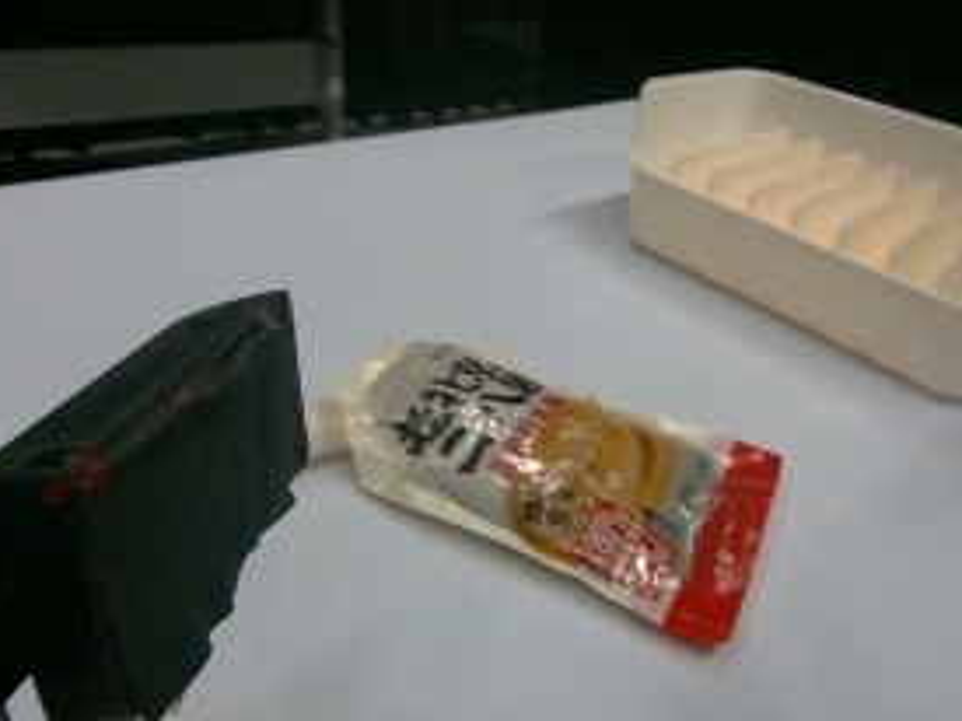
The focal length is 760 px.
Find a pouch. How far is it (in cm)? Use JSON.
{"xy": [554, 470], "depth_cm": 24.8}
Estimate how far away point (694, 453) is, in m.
0.281
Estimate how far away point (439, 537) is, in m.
0.240
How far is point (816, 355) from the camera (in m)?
0.370
